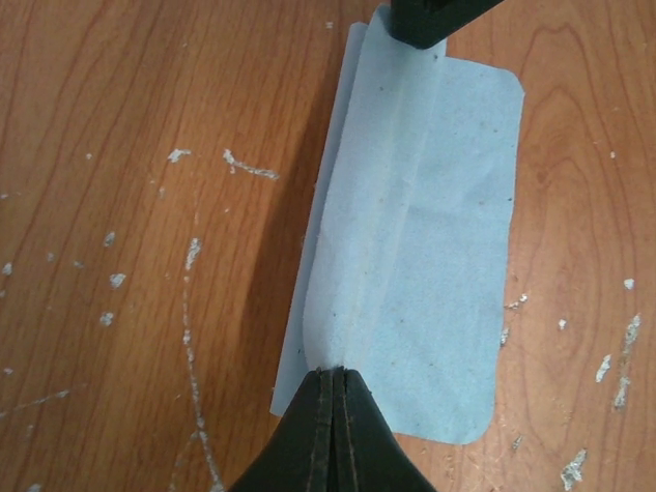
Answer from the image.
1. The point at (447,469) — depth?
12.5 centimeters
2. Where in the image can you see the cloth?
(444,235)
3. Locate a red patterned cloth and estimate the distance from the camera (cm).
not found
4. Tell me how far into the scene the point at (630,53) sits, measured from the camera.
16.2 centimeters
